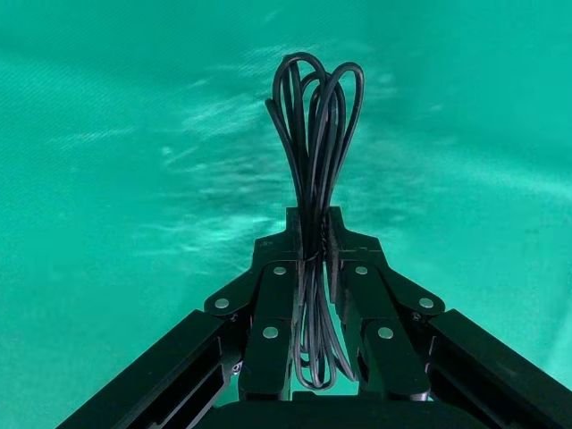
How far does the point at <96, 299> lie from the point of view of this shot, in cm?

It's roughly 20.5 cm from the lens.

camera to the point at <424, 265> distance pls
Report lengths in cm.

Its depth is about 21.5 cm.

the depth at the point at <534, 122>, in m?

It's 0.202 m away.

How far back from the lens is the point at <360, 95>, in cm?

Around 18.1 cm.

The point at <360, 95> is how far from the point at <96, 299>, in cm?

~16.9 cm

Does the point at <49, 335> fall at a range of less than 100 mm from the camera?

No

